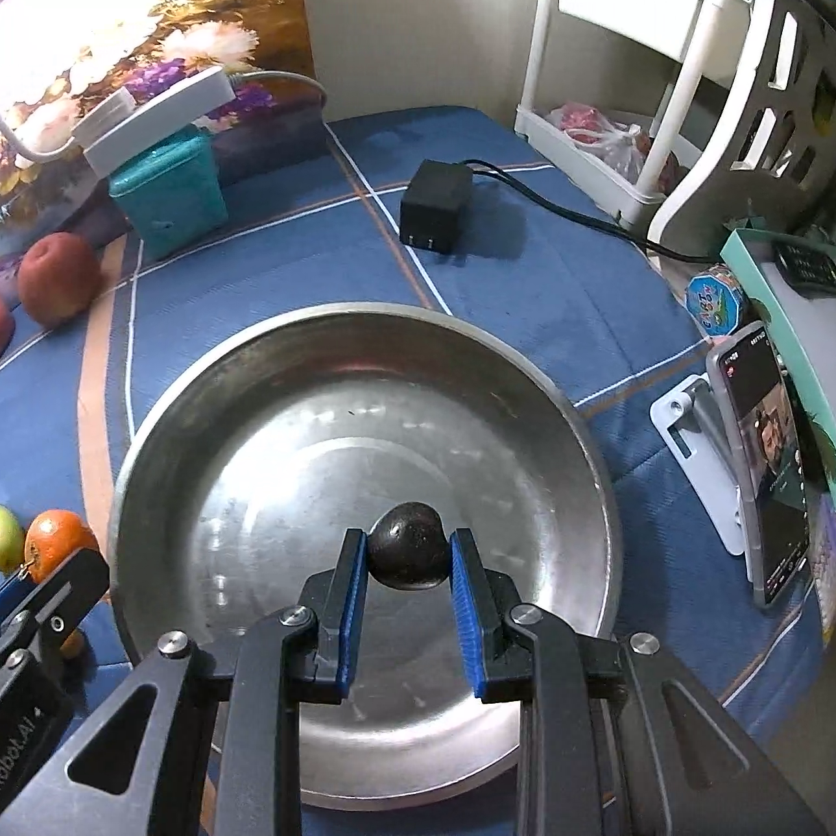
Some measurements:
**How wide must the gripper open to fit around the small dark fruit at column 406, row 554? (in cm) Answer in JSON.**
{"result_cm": 2.4}

